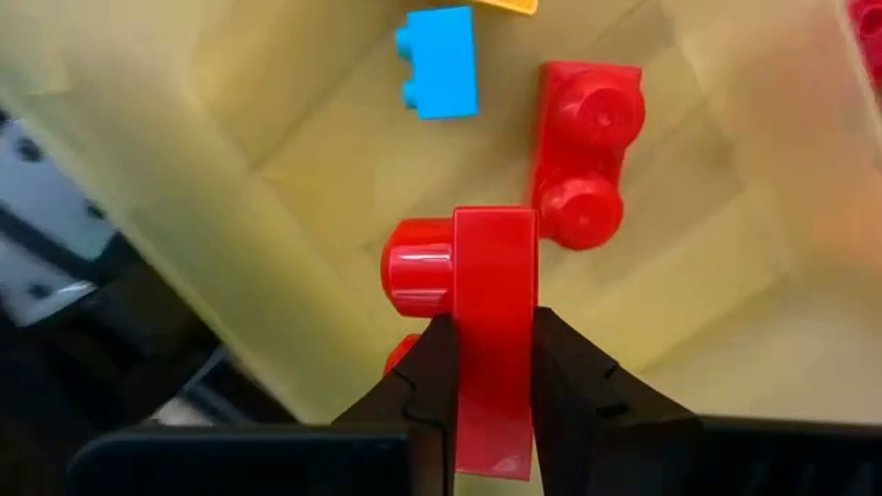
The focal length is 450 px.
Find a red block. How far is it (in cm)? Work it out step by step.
Location: (593, 105)
Edges: (576, 249), (596, 64)
Size in pixels = sqrt((596 - 576)**2 + (249 - 64)**2) = 186 px
Physical size ~ 6.0 cm
Depth = focal length * physical size / size in pixels = 450 * 6.0 / 186 = 14.5 cm
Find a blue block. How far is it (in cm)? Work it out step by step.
Location: (436, 39)
Edges: (412, 66), (475, 60)
Size in pixels = sqrt((475 - 412)**2 + (66 - 60)**2) = 63 px
Physical size ~ 2.0 cm
Depth = focal length * physical size / size in pixels = 450 * 2.0 / 63 = 14.3 cm
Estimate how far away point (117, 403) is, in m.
0.138
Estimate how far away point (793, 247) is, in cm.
18.5
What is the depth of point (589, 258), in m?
0.195
